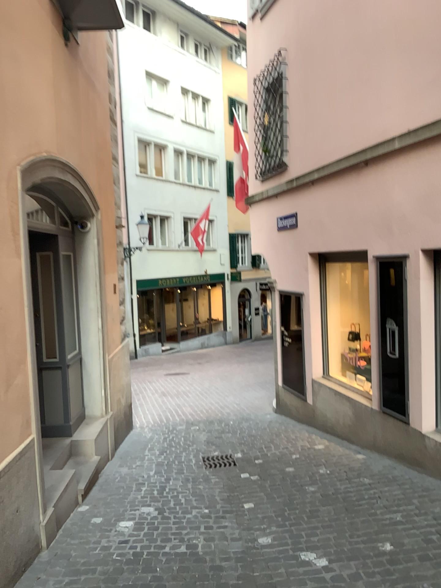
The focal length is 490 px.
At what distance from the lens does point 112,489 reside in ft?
14.9

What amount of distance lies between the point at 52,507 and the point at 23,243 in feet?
6.63

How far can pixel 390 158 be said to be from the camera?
478 centimetres

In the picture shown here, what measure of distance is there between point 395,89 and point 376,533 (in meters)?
3.86

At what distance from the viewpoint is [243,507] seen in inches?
161

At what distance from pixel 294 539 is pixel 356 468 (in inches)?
63.2

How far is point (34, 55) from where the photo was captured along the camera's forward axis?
12.2 ft

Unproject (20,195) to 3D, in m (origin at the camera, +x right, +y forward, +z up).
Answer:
(-1.31, 3.20, 0.63)

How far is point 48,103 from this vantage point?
13.2 ft

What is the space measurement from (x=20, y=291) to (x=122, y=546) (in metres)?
1.90

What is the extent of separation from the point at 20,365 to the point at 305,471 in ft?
9.96

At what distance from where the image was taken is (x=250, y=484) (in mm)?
4605

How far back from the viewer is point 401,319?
15.7 feet

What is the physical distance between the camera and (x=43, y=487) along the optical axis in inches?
142

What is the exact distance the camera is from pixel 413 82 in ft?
14.7

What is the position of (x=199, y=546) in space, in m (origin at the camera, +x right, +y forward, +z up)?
(-0.15, 3.42, -1.77)

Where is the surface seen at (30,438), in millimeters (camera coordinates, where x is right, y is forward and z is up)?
(-1253, 3219, -958)
